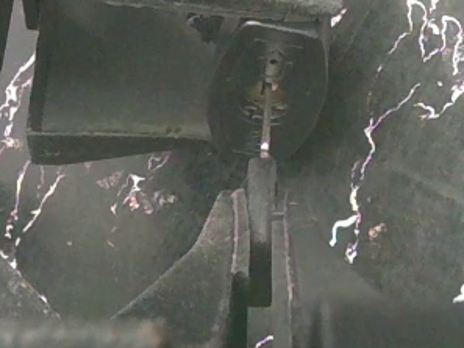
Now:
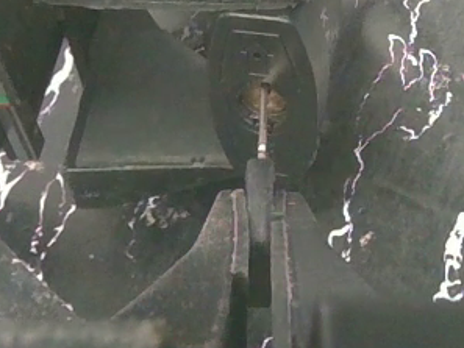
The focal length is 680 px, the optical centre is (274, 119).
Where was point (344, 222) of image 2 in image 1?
[351, 212]
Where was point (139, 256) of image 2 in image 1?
[121, 244]
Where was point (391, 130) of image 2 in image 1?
[407, 107]
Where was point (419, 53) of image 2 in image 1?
[442, 21]
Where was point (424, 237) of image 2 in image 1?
[443, 231]
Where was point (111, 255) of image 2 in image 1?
[91, 242]
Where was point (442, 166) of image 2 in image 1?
out of view
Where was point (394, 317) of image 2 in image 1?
on the gripper
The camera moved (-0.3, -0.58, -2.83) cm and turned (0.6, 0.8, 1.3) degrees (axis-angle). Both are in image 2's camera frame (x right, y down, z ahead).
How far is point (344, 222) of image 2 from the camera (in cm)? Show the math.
In image 1: (351, 212)
Lens distortion: small
Corrected for the turn = (351, 212) rotated by (-0.6, -0.8, -1.3) degrees = (344, 217)
Parallax in y = 217 − 222 = -5 px, too small to triangulate
Depth by eye ≈ 22.1 cm
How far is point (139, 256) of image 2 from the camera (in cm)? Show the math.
In image 1: (121, 244)
Lens distortion: small
Corrected for the turn = (121, 244) rotated by (-0.6, -0.8, -1.3) degrees = (114, 255)
Parallax in x = 114 − 139 = -25 px
Pixels from centre = 114 − 274 = -160 px
Depth = (focal length × move right − pixels from centre × move ahead) ÷ parallax = (680 × (-0.3) − (-160) × (-2.83)) ÷ (-25) = (-204 − 452.8) ÷ (-25) = -656.8 ÷ (-25) = 26.3 cm
